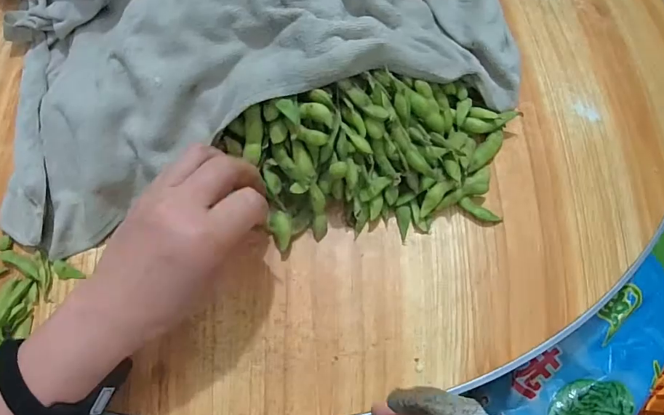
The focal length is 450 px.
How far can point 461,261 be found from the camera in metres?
0.32

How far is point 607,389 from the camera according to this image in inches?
14.62

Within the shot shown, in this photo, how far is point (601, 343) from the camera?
0.40 m

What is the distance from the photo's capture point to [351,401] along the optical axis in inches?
11.26

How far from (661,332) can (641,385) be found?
7.9 cm

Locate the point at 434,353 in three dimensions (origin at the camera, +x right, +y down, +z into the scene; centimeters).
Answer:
(7.4, 10.1, 29.9)

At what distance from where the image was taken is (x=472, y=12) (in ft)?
1.25

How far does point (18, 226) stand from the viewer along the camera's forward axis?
323 mm

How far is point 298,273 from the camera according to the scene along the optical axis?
0.32 meters

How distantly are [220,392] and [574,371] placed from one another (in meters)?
0.36

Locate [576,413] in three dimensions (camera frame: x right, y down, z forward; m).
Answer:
(0.259, 0.195, 0.372)

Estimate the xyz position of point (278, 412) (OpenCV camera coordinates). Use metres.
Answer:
(-0.036, 0.140, 0.282)

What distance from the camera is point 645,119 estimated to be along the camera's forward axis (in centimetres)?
37.5

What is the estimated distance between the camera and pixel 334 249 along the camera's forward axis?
12.82 inches

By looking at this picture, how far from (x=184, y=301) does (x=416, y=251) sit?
0.17 meters
